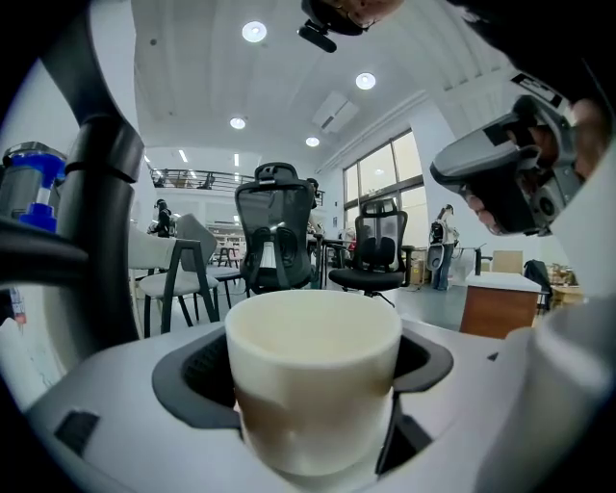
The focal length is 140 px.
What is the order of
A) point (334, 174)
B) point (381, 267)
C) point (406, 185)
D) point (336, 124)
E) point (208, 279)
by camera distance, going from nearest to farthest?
point (208, 279), point (381, 267), point (406, 185), point (336, 124), point (334, 174)

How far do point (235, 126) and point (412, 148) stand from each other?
5.44 m

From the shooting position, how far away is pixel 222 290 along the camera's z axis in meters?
1.84

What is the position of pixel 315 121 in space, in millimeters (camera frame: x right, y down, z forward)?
(151, -4068, 3821)

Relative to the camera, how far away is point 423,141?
260.9 centimetres

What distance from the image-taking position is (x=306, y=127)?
4.46m

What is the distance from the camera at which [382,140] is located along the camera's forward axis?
12.453 ft

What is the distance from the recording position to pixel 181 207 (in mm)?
4105

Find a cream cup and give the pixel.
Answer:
(313, 376)

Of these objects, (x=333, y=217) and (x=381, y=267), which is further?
(x=333, y=217)

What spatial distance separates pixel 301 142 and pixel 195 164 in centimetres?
448.2

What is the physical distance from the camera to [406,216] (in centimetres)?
115.1

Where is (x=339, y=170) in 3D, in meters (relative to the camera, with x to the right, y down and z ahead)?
(1.214, -3.263, 5.671)

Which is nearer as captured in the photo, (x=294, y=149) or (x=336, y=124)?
(x=336, y=124)

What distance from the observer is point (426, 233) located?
3.04 m

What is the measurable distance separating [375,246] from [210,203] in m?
5.45

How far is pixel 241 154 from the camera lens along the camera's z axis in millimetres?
5031

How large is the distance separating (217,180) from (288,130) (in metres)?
3.33
